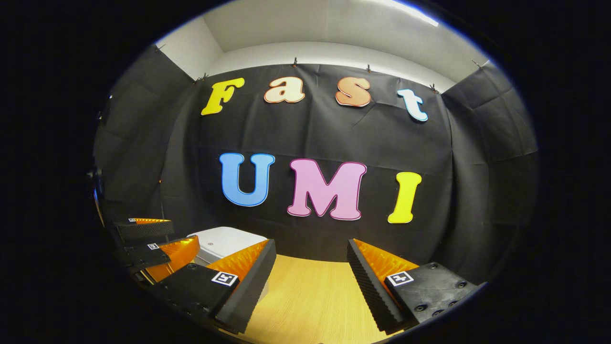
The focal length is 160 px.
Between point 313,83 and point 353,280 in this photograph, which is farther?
point 313,83

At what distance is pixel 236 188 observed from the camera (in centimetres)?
77.0

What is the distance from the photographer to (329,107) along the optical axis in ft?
2.41

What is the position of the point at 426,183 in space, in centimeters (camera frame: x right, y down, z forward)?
(65.9, 4.9, 65.2)

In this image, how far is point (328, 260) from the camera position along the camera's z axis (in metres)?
0.74

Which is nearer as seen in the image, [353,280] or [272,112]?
[353,280]

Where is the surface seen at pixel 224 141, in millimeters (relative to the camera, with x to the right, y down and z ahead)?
(-481, -226, 782)

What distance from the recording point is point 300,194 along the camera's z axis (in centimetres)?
72.8

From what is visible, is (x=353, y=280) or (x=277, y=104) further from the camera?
(x=277, y=104)

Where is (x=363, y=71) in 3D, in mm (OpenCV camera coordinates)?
(380, -778, 737)

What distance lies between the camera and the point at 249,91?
0.78 meters

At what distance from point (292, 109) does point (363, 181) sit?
56.0 centimetres

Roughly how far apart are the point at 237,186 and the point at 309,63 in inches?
39.59

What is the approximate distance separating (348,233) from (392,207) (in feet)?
0.90

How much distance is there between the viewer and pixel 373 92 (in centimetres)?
72.2

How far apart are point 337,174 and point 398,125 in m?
0.47

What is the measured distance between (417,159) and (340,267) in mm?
784

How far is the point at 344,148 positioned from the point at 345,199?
11.03 inches

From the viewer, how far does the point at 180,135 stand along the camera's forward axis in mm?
716

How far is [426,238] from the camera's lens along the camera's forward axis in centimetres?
64.2

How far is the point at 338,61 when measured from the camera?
2.591 feet
